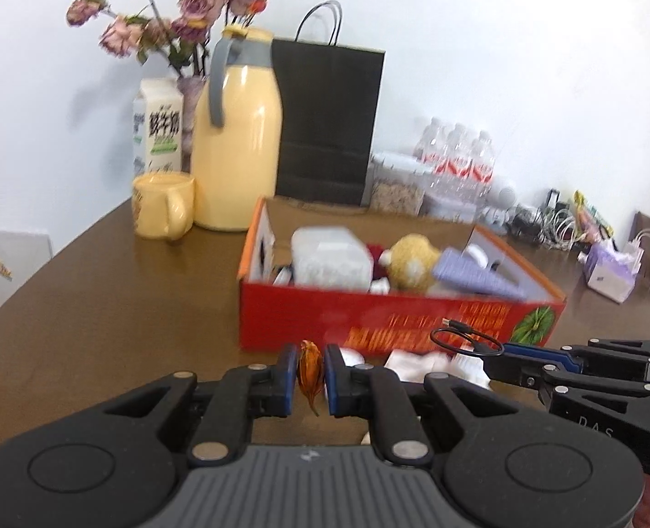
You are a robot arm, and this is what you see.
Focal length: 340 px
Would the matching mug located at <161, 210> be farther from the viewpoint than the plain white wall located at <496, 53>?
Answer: no
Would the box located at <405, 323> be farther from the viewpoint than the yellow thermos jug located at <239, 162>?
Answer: no
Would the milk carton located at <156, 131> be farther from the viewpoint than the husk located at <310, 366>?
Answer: yes
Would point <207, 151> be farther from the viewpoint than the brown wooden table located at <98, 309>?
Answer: yes
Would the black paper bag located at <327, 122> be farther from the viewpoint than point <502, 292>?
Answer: yes
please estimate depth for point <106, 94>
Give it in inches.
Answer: 23.4 in
